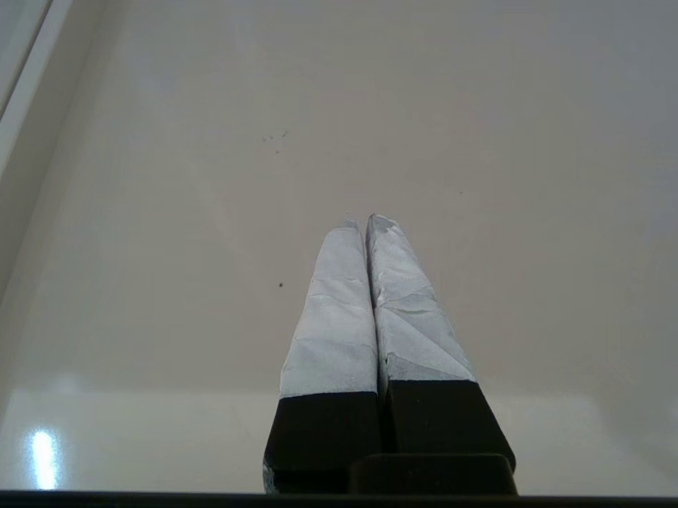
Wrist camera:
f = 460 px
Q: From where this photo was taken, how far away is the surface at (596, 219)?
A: From the lens, the surface at (596, 219) is about 24.9 cm away.
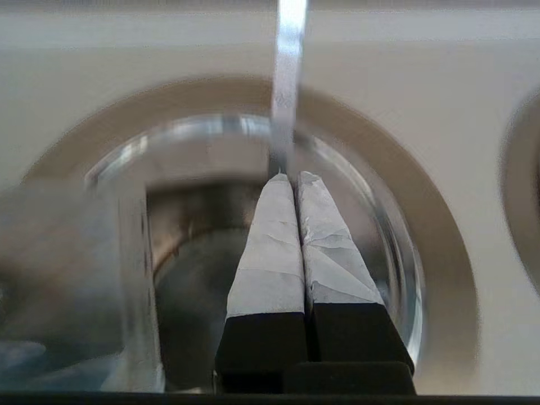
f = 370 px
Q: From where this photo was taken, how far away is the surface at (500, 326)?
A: From the lens, the surface at (500, 326) is about 23.4 cm away.
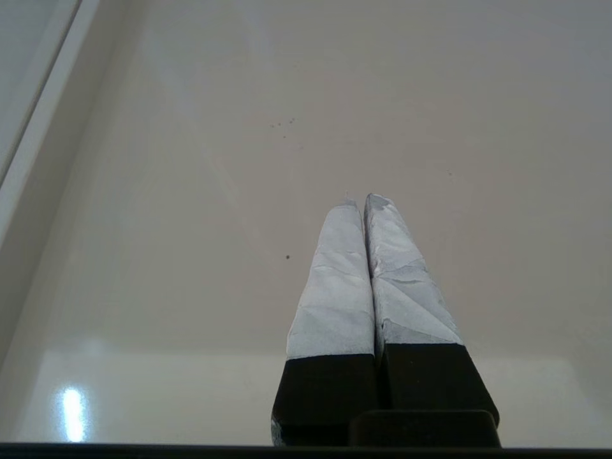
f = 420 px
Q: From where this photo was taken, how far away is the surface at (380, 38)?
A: From the lens, the surface at (380, 38) is about 31.0 cm away.
